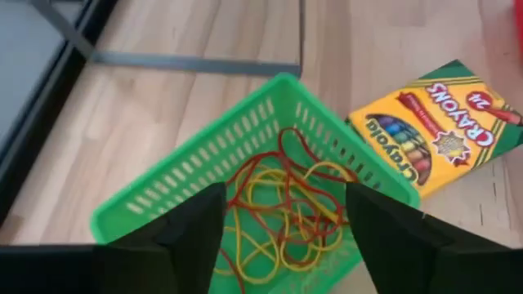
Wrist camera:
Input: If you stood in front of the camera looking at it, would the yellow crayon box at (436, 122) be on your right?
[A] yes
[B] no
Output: B
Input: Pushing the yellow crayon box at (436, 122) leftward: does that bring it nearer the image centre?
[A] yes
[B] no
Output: A
